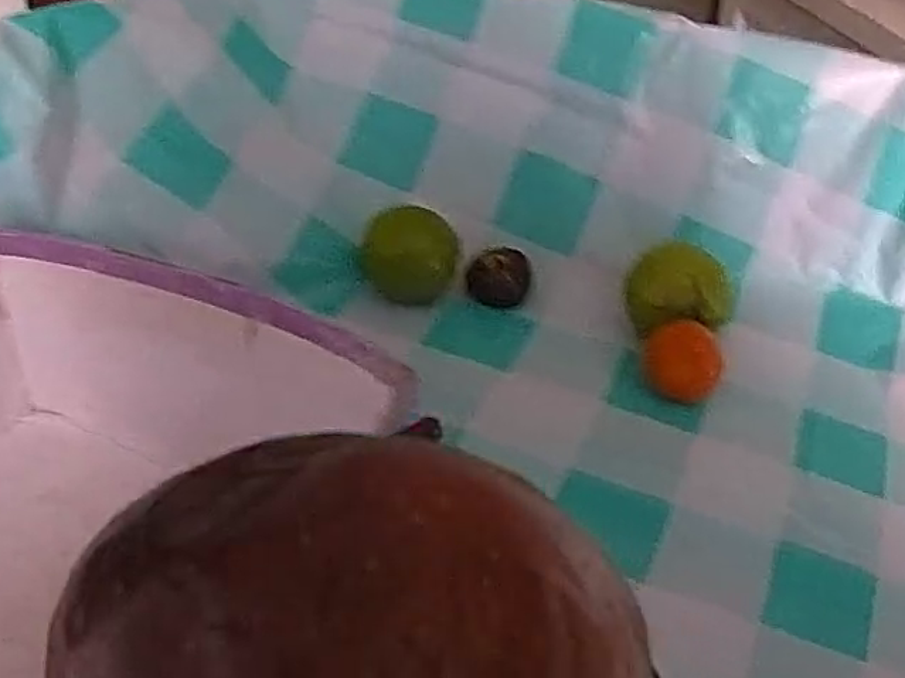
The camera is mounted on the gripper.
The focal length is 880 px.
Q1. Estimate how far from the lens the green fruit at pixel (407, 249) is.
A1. 20.1 inches

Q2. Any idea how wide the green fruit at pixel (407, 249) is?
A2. 2.3 inches

